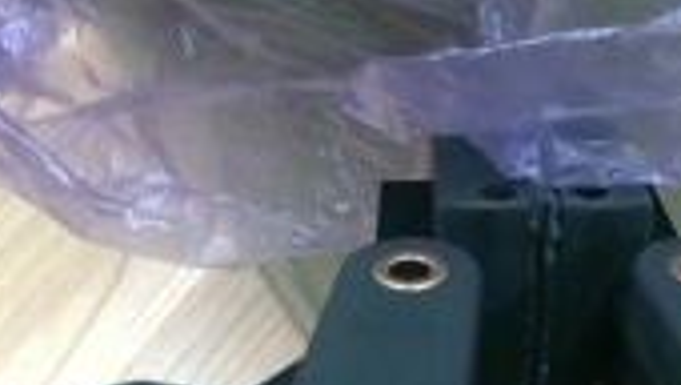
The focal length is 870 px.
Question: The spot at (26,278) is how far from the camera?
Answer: 28.3 cm

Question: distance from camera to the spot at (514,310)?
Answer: 8.6 cm

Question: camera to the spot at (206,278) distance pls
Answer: 26.8 cm

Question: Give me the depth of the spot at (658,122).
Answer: 9.7 cm

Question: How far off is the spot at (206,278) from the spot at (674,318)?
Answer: 21.1 cm

